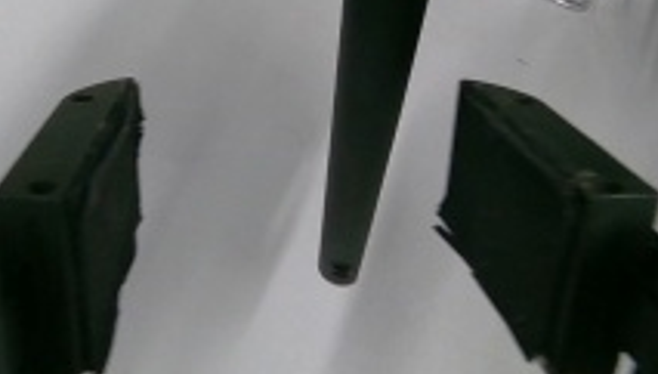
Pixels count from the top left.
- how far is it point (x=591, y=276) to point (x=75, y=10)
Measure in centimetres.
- 23.5 cm.
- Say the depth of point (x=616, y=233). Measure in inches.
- 3.2 in.
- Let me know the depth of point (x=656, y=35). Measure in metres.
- 0.317 m.
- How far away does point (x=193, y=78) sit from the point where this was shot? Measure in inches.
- 10.2 in.
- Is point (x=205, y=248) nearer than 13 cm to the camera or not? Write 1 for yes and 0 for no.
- 0
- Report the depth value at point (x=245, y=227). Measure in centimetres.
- 24.3 cm.
